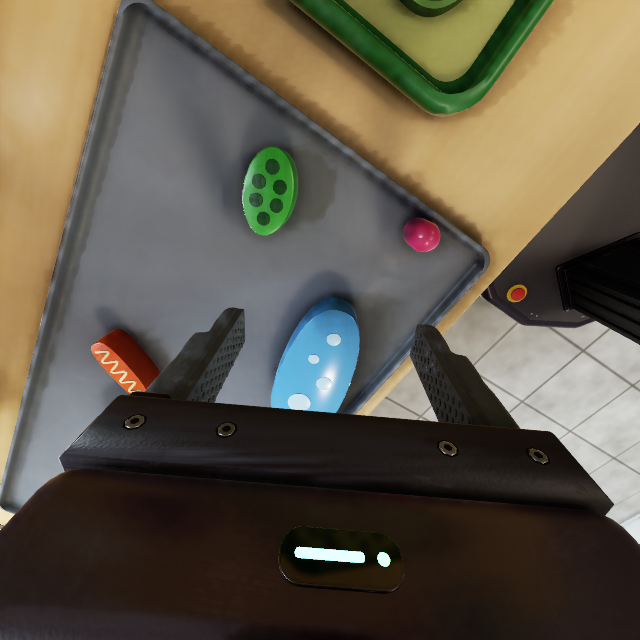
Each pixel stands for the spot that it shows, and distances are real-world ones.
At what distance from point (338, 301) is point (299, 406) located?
0.290 ft

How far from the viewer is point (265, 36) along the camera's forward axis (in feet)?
0.54

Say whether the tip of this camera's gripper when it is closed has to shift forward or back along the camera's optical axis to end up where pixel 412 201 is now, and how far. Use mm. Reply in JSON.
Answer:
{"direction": "forward", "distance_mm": 20}

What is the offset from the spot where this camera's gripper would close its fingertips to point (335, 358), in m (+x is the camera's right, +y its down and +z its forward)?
(0.006, 0.021, 0.053)

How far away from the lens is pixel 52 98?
0.586 feet

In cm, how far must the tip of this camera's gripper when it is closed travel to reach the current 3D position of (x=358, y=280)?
6.6

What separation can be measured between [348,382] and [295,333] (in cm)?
5.4

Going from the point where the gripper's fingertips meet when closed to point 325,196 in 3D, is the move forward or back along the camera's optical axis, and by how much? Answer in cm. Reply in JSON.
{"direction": "forward", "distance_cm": 2.8}

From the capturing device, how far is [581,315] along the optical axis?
78.0cm

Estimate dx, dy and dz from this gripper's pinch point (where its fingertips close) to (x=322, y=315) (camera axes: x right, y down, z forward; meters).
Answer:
(-0.003, -0.010, 0.039)

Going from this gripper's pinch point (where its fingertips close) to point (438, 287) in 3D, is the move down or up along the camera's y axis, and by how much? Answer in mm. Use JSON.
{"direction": "up", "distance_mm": 30}

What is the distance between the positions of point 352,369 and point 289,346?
0.05 m

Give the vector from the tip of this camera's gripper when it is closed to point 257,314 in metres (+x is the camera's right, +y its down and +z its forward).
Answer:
(-0.053, -0.011, 0.066)

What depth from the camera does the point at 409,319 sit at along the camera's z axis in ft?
0.74

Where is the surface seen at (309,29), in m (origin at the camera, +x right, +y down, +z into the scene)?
(-0.006, -0.155, 0.161)

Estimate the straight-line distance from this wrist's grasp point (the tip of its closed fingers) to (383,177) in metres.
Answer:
0.10

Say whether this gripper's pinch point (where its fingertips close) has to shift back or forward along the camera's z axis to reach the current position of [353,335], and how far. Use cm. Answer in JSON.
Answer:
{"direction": "forward", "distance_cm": 4.5}

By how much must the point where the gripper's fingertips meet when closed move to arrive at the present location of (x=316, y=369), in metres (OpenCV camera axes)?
(-0.008, 0.030, 0.058)

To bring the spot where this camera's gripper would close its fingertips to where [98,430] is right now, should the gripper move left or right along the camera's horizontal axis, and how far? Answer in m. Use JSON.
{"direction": "left", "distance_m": 0.053}

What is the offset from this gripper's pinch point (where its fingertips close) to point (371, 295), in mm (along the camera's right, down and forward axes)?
(32, -25, 56)
